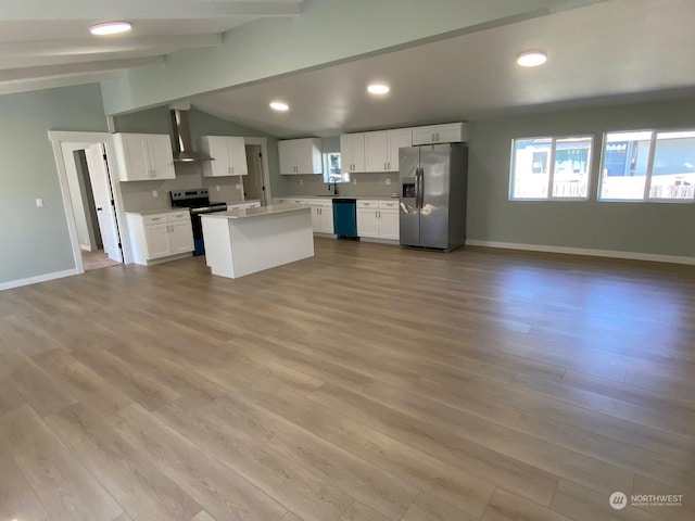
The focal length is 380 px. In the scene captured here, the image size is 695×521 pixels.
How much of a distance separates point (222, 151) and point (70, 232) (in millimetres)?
3010

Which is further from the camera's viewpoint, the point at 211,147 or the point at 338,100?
the point at 211,147

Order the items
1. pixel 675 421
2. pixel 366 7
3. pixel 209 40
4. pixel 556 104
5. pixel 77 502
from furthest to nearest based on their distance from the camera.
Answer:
pixel 556 104 > pixel 209 40 > pixel 366 7 > pixel 675 421 > pixel 77 502

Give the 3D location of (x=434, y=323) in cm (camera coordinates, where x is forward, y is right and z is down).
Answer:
(368, 85, 61)

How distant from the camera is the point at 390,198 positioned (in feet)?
24.3

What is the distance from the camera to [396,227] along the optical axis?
289 inches

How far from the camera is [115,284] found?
212 inches

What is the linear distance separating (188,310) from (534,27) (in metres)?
4.38

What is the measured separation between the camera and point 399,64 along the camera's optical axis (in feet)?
14.3

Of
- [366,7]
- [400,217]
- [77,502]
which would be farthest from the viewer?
[400,217]

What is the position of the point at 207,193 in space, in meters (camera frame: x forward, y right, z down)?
(7.59, -2.78, -1.33)

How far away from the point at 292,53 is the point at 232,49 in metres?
0.86

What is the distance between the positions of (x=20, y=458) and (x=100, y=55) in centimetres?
367

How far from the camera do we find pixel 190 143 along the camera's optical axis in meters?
7.05

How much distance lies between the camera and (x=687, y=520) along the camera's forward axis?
1.61 metres

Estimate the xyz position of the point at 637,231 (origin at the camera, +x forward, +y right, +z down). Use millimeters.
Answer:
(5723, 4368, -433)

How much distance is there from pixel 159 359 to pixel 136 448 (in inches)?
43.6

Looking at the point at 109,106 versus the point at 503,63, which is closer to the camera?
the point at 503,63

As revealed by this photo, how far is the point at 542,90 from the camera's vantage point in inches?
194

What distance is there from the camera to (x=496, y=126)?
6559 mm

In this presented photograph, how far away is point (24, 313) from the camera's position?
4406mm

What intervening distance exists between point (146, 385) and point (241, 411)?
2.81ft

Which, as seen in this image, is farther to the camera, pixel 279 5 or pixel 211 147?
pixel 211 147
